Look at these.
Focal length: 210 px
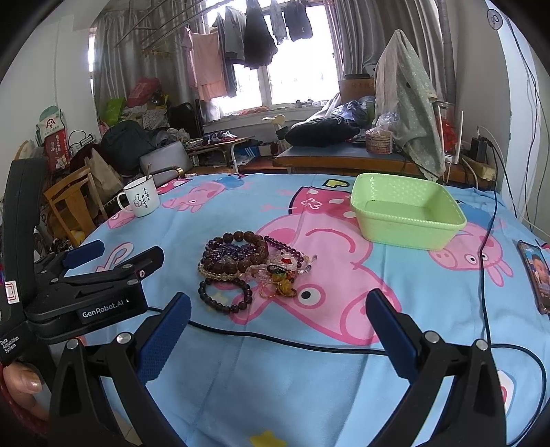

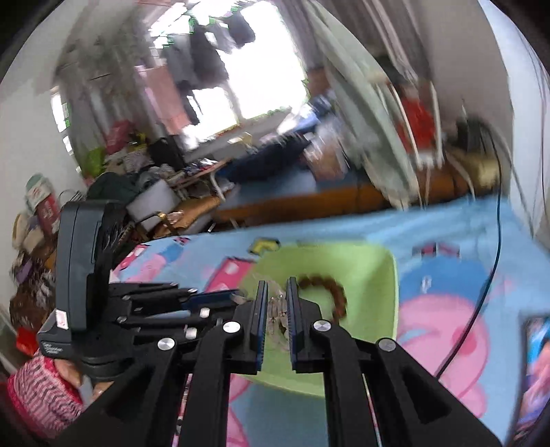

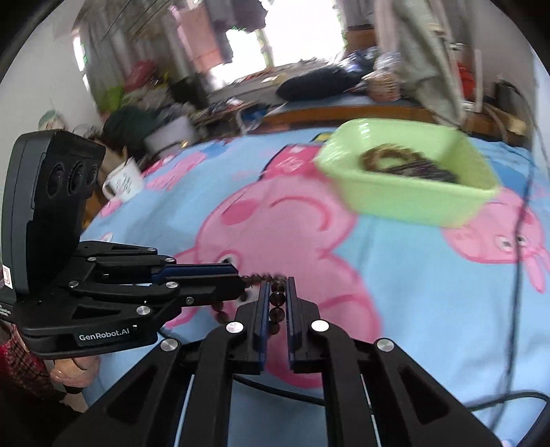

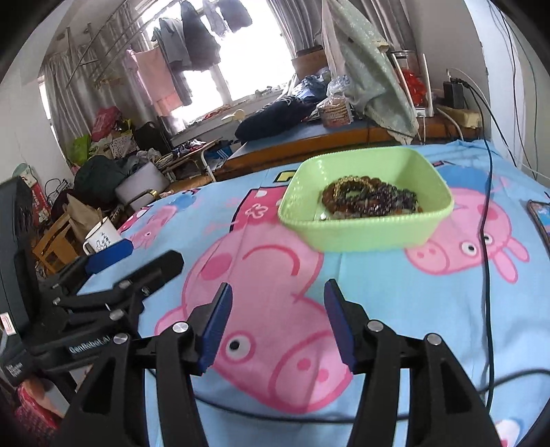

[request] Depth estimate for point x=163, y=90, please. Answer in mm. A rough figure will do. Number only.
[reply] 1294
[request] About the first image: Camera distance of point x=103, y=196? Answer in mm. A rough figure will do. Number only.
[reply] 1172
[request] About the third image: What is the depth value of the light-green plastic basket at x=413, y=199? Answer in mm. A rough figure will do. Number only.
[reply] 140
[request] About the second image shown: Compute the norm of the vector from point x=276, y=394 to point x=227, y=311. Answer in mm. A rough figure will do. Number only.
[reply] 109
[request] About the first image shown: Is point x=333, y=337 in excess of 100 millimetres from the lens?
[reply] yes
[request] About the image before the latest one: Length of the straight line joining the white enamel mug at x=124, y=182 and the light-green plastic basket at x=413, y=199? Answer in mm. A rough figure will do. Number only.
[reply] 559
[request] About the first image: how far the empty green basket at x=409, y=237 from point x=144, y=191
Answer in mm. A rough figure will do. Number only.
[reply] 555
